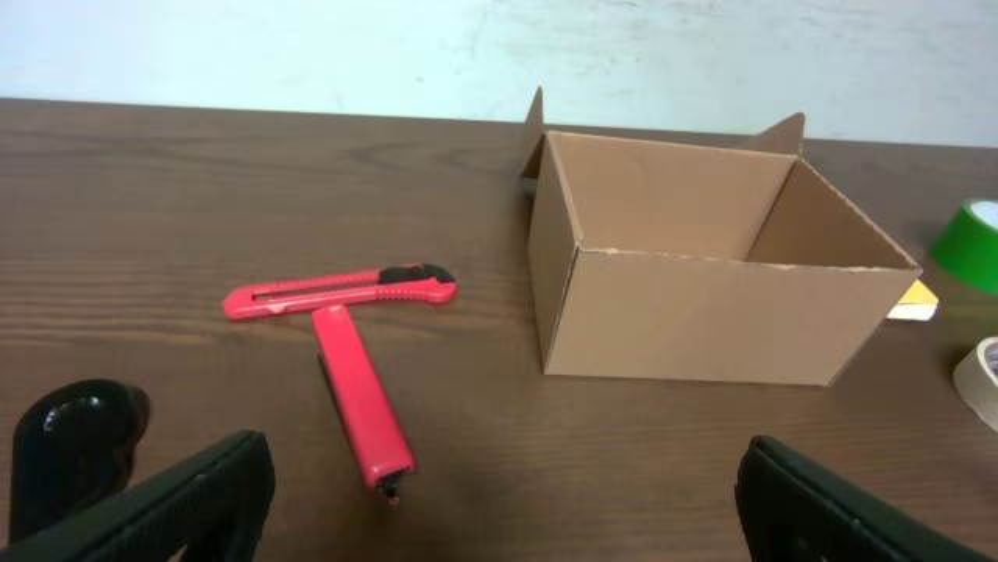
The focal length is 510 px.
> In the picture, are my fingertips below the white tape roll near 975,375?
yes
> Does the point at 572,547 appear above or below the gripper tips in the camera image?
below
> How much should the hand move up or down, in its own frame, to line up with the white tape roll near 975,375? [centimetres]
12.3 down
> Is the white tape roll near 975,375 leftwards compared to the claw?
no
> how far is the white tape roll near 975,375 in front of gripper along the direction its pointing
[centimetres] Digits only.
19.3
